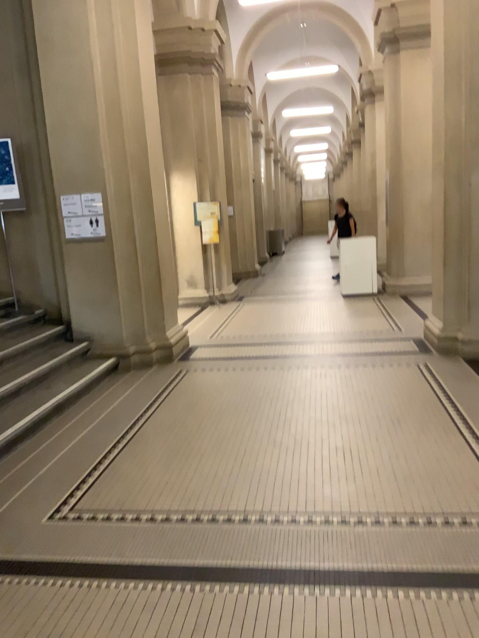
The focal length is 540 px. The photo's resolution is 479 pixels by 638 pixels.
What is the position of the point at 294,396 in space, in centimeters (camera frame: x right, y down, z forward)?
(44, 65, 439)

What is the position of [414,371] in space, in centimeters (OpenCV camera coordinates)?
(157, 49, 483)

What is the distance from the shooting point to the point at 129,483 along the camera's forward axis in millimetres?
3096

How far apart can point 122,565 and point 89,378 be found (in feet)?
8.97

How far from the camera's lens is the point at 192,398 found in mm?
4473

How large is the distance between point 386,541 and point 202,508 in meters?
0.94

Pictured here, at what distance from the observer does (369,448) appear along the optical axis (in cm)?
334

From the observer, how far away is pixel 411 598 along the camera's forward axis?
2047 millimetres

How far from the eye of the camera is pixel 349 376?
4.82 meters

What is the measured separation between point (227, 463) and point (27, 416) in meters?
1.66

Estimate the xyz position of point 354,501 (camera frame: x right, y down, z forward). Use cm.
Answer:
(59, 95, 275)

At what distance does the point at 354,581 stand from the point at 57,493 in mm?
1735

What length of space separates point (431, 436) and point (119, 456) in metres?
2.02

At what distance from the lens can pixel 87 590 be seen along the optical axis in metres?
2.20

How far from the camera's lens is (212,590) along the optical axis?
7.11 ft

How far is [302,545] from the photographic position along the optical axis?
2410mm

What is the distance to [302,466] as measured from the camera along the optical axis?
3176 millimetres
